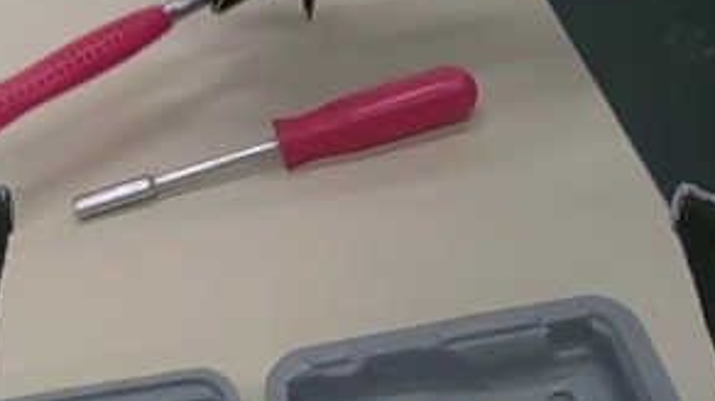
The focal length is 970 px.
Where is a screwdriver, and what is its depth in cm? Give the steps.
Location: (419, 103)
Opposite edges: (75, 205), (477, 87)
Size in pixels = √((477 − 75)² + (205 − 87)²) = 419 px
Actual size ≈ 17.2 cm
Depth = focal length × actual size ÷ size in pixels = 970 × 17.2 ÷ 419 = 39.8 cm
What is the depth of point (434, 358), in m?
0.303
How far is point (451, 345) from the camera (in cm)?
30.3
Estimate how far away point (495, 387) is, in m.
0.301
